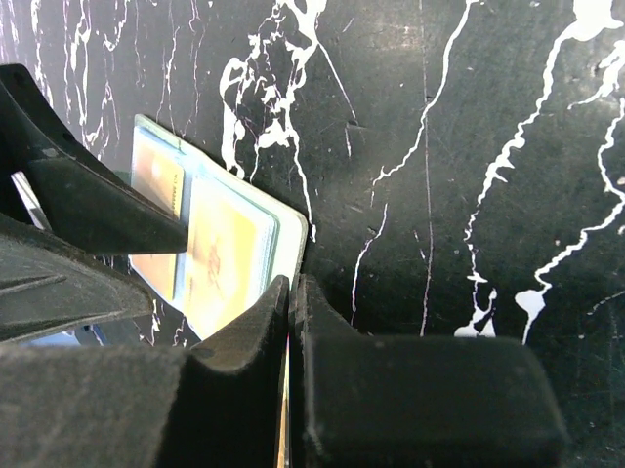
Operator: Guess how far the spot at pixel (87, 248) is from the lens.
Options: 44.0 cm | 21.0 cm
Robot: 21.0 cm
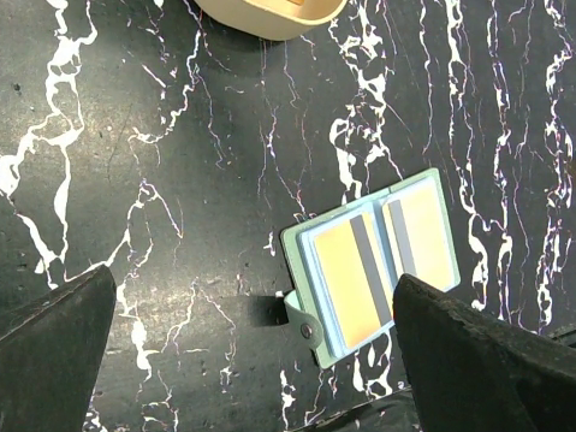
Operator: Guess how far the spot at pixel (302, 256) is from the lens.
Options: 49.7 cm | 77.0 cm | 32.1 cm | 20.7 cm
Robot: 32.1 cm
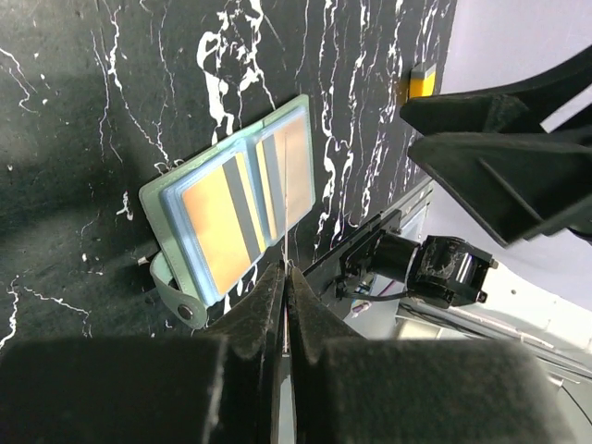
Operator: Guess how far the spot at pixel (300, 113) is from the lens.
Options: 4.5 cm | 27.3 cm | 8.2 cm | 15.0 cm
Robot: 27.3 cm
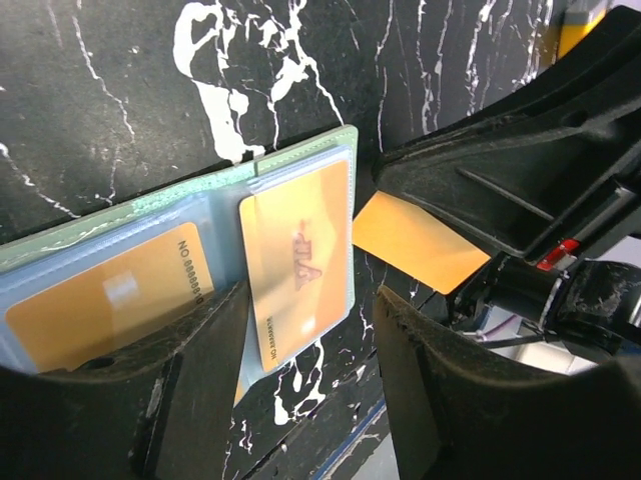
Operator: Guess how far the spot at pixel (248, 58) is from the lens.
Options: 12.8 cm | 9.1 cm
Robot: 12.8 cm
